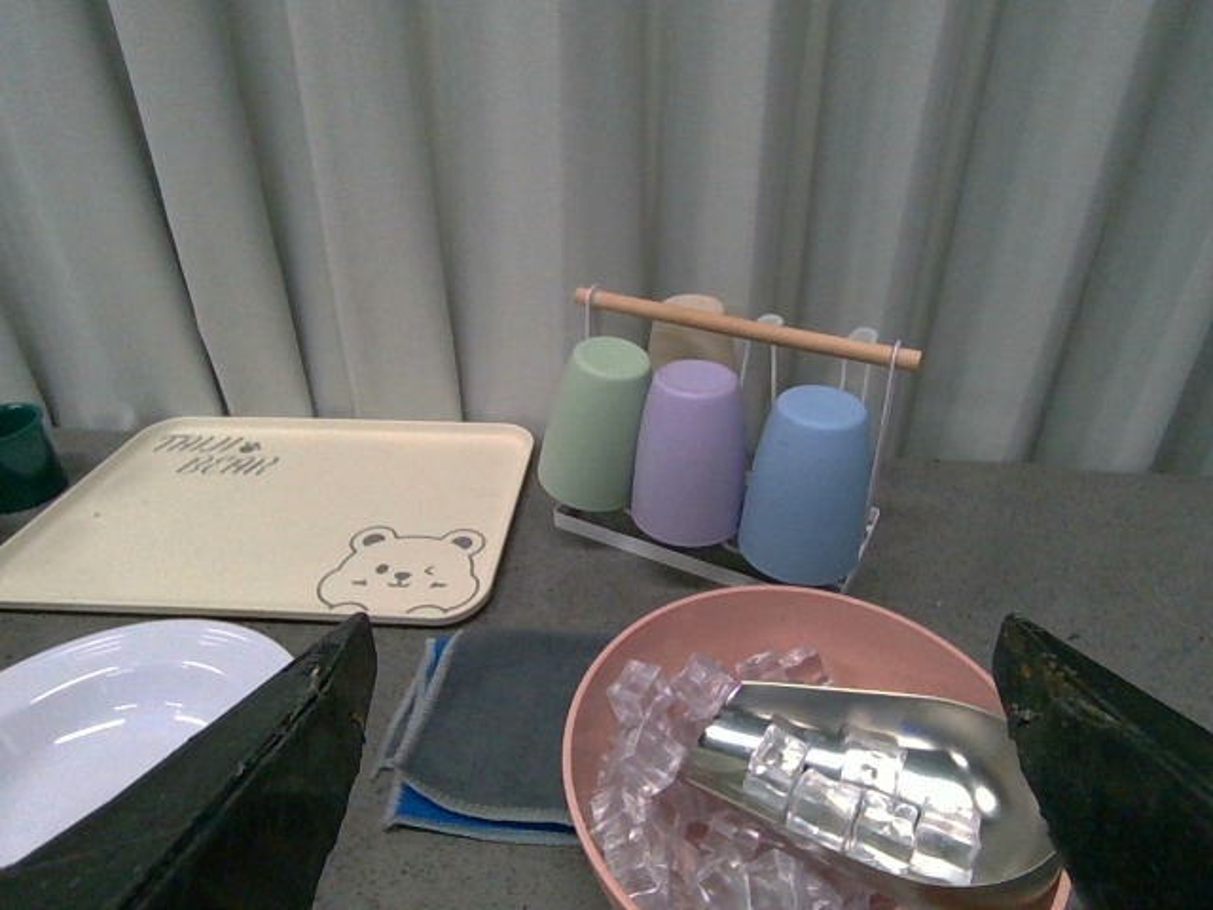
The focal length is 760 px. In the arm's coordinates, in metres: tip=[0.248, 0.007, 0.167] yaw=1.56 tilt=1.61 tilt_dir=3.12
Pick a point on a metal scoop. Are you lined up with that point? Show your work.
Metal scoop: pixel (891, 778)
Spot straight below the gripper: below the picture
Offset right in the picture: about 0.103 m
Offset up in the picture: about 0.134 m
Picture right, in the arm's axes = (cos(yaw), sin(yaw)) = (cos(1.56), sin(1.56)) = (0.011, 1.000)
Picture up, in the arm's axes = (-sin(yaw), cos(yaw)) = (-1.000, 0.011)
Move = offset right * picture right + offset up * picture up = 0.103 * (0.011, 1.000) + 0.134 * (-1.000, 0.011) = (-0.133, 0.104) m
New position = tip + move = (0.248, 0.007) + (-0.133, 0.104) = (0.115, 0.111) m
Distance to move = sqrt((-0.133)^2 + 0.104^2) = 0.169 m
Lined up (within 0.02 m)? 0.169 >= 0.02, so no
